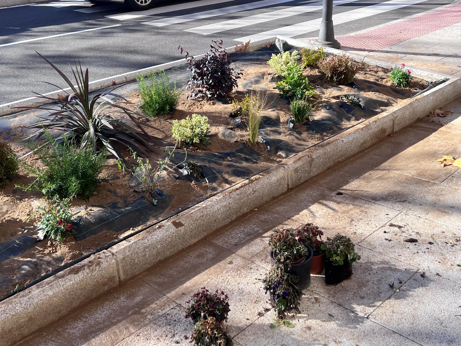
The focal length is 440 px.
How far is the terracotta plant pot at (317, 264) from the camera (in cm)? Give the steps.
Edge pixels: (317, 255), (316, 274)
True size ~ 15.2 cm
Apparent size = sqrt((317 - 316)**2 + (274 - 255)**2) = 19 px
Distance from the camera = focal length * true size / apparent size = 440 * 15.2 / 19 = 352.0 cm
